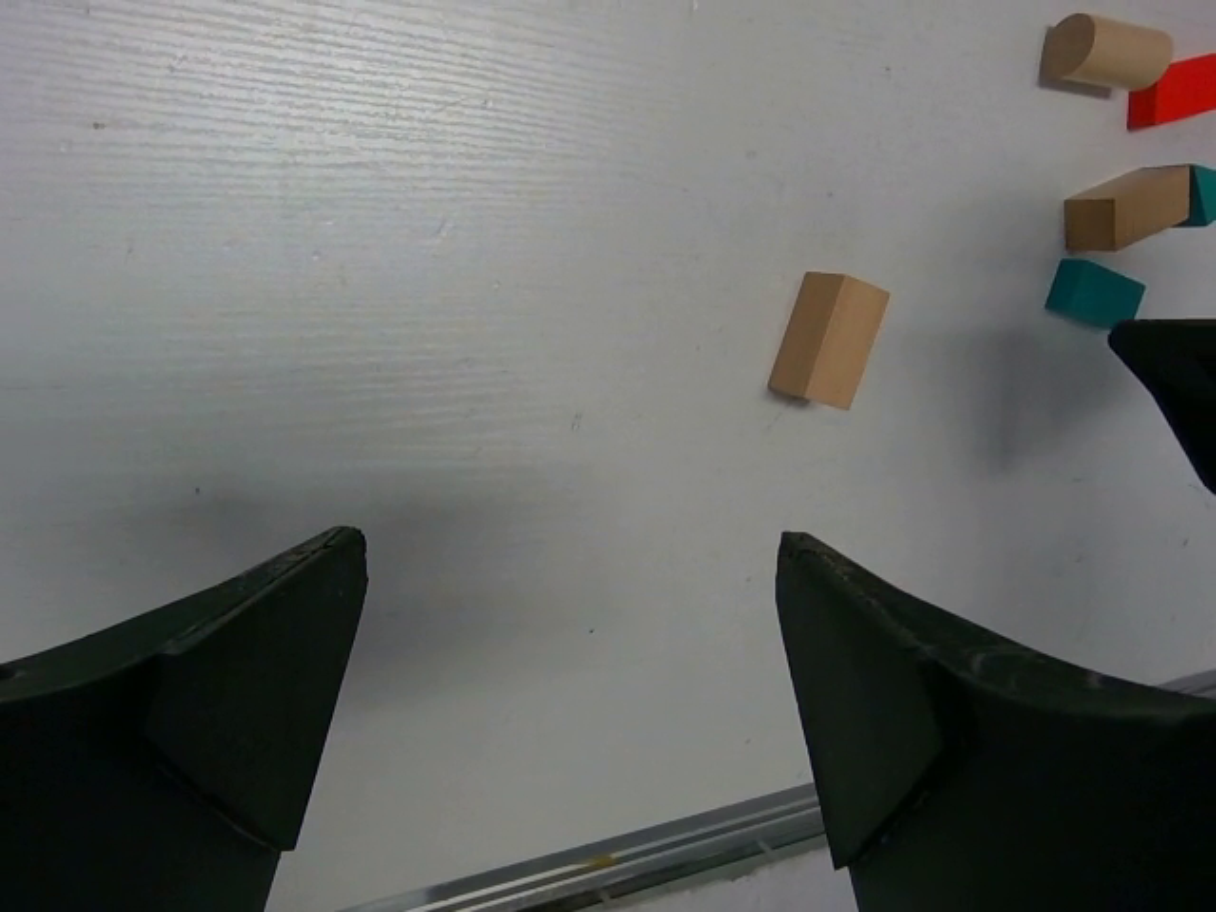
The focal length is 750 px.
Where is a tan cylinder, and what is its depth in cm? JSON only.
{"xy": [1091, 48], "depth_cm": 30.4}
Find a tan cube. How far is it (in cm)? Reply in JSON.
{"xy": [838, 308], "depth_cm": 28.7}
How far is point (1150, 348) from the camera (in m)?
0.288
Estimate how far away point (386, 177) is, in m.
0.237
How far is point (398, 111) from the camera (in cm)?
23.3
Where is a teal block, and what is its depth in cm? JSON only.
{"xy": [1095, 295], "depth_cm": 35.8}
